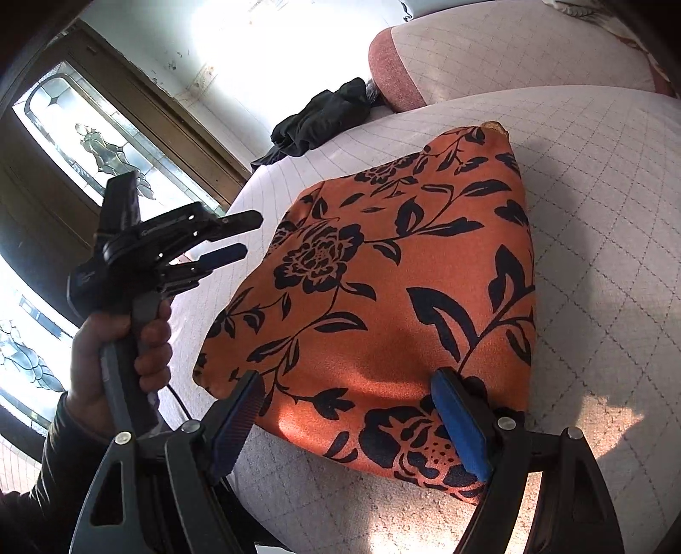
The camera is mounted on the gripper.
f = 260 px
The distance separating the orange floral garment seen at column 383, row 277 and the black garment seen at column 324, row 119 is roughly 513 millimetres.
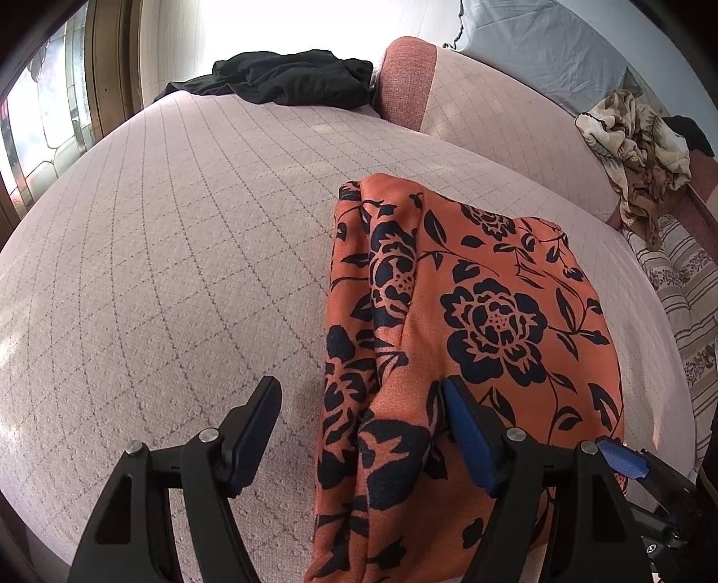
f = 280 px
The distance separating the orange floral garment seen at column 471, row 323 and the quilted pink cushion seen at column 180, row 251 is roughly 199 millimetres.
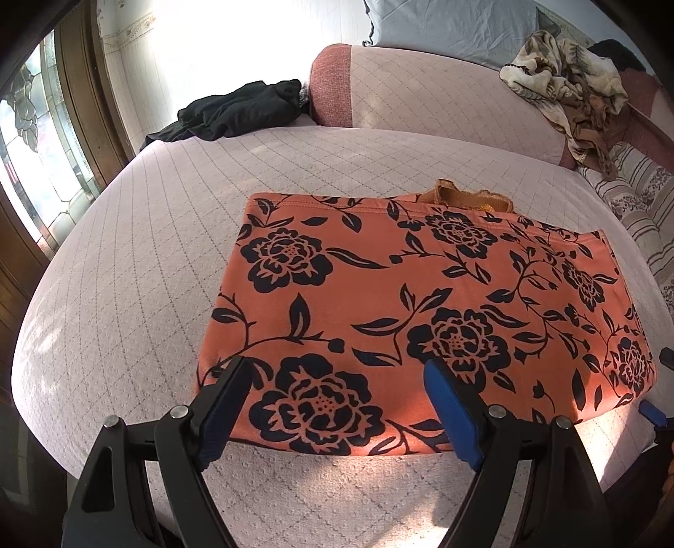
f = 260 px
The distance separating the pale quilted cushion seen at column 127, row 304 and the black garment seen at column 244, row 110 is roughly 446 millimetres.
